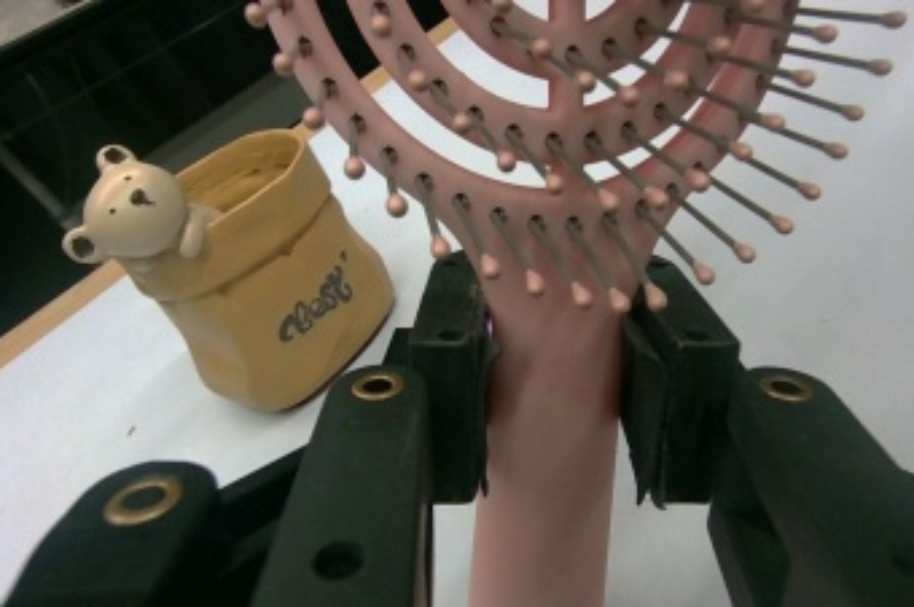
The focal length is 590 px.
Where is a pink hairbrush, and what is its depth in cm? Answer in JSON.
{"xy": [560, 235], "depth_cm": 8.6}
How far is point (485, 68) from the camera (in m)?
0.410
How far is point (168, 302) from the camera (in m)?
0.191
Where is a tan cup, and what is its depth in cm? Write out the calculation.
Location: (275, 302)
Edges: (179, 328), (344, 218)
Span in pixels = √((344 − 179)² + (328 − 218)²) = 198 px
True span ≈ 6.9 cm
Distance from the camera = focal length × true span / span in pixels = 590 × 6.9 / 198 = 20.6 cm
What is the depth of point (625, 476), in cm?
16.5
